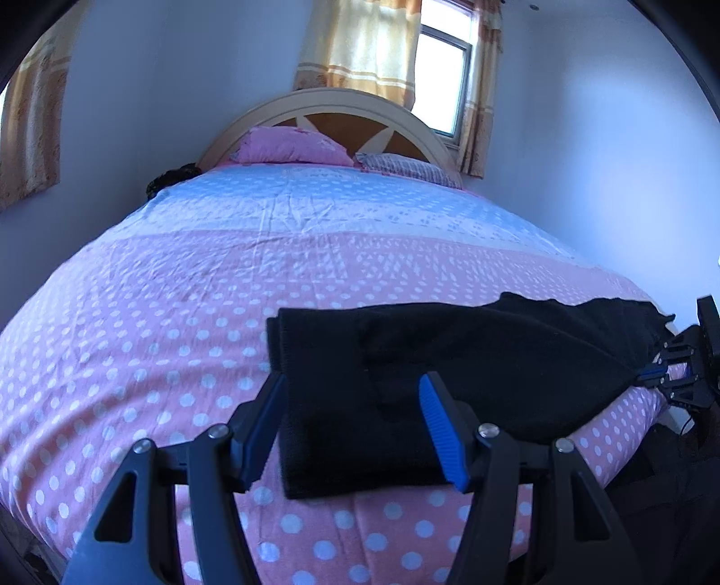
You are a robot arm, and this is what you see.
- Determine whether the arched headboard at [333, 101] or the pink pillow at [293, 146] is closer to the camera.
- The pink pillow.
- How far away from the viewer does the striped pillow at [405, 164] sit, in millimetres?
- 1536 mm.
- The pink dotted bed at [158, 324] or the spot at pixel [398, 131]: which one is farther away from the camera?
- The spot at pixel [398, 131].
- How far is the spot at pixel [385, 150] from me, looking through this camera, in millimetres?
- 1722 mm.
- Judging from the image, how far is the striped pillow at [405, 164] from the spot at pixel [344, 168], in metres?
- 0.488 m.
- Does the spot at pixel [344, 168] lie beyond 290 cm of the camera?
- Nope.
